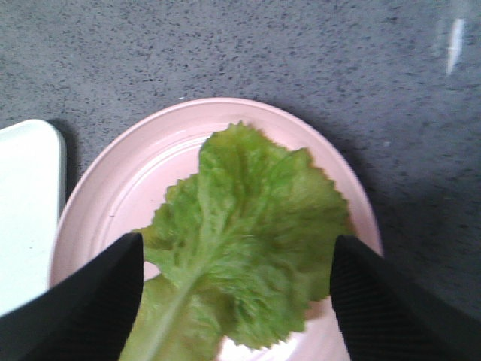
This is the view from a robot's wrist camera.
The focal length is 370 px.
(1) If the end effector travels 20 cm straight along where it's pointed, does it stop short of the pink plate at (98, 204)?
Solution: no
(2) If the end effector travels 3 cm straight along where it's pointed, does it stop short of the lettuce leaf at (248, 226)?
Solution: yes
(3) left or right for the pink plate at (98, 204)
Solution: left
(4) Hey, is the hand aimed at the lettuce leaf at (248, 226) to within about 2.1 cm?
Solution: no
